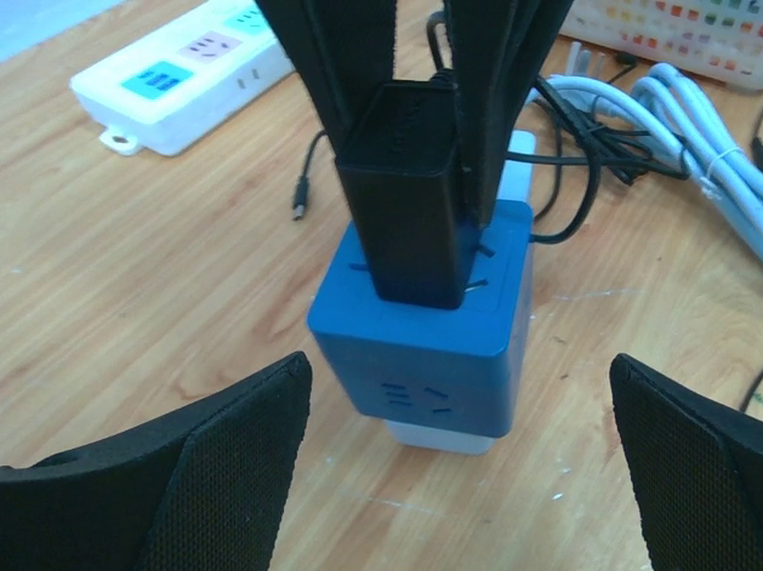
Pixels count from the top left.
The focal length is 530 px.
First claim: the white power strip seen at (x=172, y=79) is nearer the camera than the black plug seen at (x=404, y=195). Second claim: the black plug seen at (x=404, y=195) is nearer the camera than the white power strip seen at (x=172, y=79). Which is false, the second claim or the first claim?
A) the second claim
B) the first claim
B
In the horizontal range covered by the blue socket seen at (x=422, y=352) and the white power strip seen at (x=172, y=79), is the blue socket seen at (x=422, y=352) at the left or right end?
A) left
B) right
B
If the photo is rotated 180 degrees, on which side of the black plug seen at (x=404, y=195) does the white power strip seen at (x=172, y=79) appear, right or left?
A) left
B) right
B
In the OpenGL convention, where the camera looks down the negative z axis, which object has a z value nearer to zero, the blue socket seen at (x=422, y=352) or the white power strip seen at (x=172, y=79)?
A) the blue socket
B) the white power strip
A
